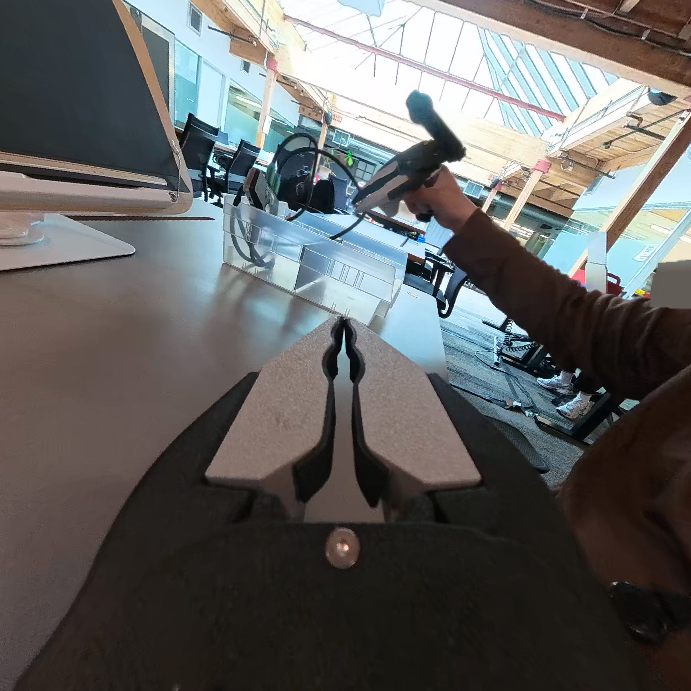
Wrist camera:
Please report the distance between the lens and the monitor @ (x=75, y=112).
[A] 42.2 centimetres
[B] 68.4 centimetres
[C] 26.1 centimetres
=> [C]
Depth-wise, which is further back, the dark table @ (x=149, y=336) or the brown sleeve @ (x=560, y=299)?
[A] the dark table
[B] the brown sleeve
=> [B]
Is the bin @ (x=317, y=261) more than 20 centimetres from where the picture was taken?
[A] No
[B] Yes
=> [B]
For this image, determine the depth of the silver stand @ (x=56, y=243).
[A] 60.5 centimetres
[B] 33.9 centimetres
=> [B]
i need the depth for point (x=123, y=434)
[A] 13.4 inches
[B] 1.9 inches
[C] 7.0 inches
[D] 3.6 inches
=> [C]
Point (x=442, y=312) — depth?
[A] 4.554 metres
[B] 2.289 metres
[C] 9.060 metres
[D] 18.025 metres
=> [B]
